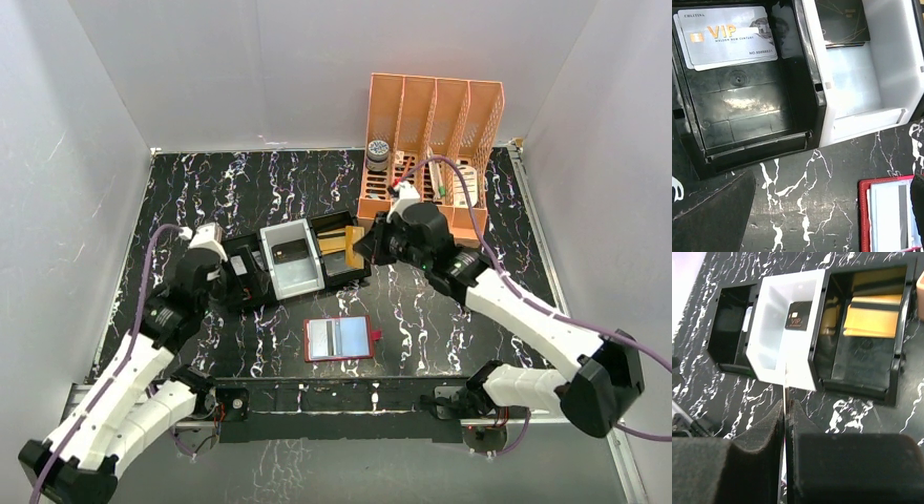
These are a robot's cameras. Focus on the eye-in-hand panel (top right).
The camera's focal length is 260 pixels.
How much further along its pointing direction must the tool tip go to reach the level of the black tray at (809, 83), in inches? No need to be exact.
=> 4 in
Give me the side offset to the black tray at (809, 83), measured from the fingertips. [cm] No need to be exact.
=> left: 2 cm
